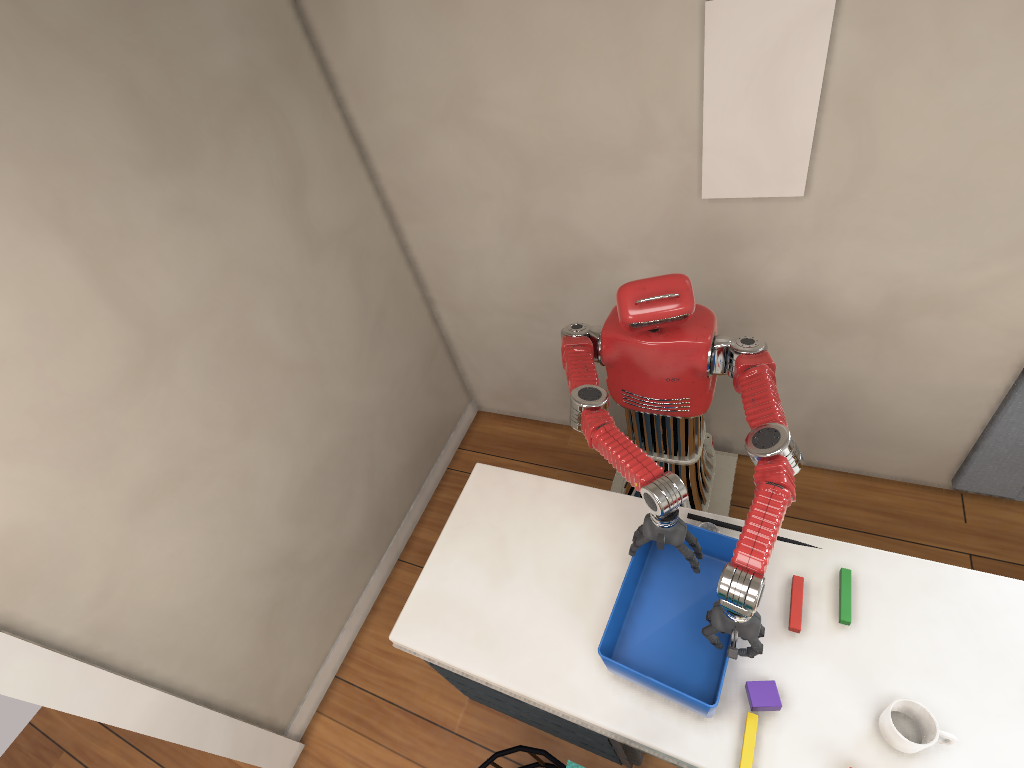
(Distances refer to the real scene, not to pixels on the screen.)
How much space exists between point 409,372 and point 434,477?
600mm

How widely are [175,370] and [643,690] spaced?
4.737ft

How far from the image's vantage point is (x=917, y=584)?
1.231 m

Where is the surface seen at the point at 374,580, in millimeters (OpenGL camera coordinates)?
(-607, -867, -2314)

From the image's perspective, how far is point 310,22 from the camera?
1.639 meters

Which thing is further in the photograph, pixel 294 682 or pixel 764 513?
pixel 294 682

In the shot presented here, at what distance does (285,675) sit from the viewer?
75.71 inches

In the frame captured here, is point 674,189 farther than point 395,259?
No

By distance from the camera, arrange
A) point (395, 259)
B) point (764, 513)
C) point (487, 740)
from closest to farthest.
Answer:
point (764, 513), point (487, 740), point (395, 259)

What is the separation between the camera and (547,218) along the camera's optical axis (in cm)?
184.5

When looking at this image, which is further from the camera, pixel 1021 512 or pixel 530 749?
pixel 1021 512

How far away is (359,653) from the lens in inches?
86.37

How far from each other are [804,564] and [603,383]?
1.209 meters

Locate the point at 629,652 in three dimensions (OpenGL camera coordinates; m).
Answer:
(0.285, -0.651, -1.272)

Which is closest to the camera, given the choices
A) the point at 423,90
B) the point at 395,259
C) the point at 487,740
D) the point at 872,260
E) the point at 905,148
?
the point at 905,148

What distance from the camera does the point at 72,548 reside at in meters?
1.255

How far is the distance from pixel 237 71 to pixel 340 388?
1041 mm

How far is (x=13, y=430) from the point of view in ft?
3.696

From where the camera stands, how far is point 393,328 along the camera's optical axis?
2230 mm

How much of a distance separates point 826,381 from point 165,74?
2.233 m

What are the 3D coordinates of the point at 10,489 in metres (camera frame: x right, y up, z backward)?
(-1.085, -0.228, -1.135)

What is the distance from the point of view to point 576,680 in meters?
1.265

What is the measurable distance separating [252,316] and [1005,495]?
107.07 inches
